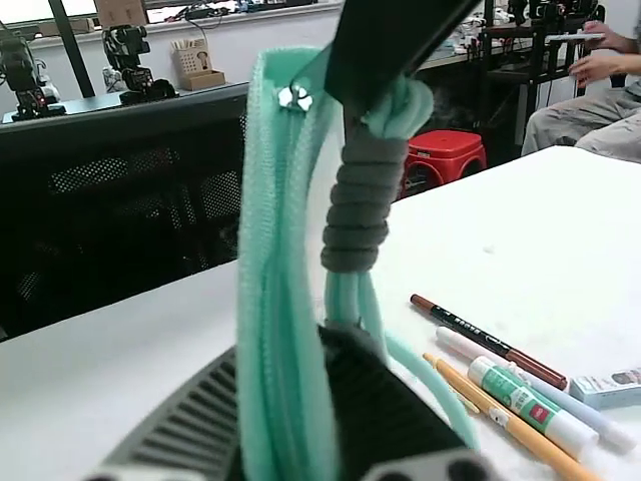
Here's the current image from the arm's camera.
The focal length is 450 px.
Operator: What's the distance from my viewpoint to the orange pencil at pixel x=481, y=400? Roughly is fine.
Robot: 31 centimeters
Operator: what depth is the point at x=182, y=456 at
Roughly is fine.
Robot: 8 centimeters
Operator: Check: the brown pen at pixel x=471, y=336 nearer than 30 centimeters to camera? (Y/N)
Robot: N
Operator: Quick one: depth of the dark grey coiled wrap at pixel x=356, y=210? Roughly is fine.
Robot: 12 centimeters
Operator: the depth at the white pen at pixel x=453, y=346? Roughly is fine.
Robot: 37 centimeters
Operator: Camera-wise, the point at x=164, y=316 or the green cap at pixel x=526, y=406, which is closer?
Robot: the green cap at pixel x=526, y=406
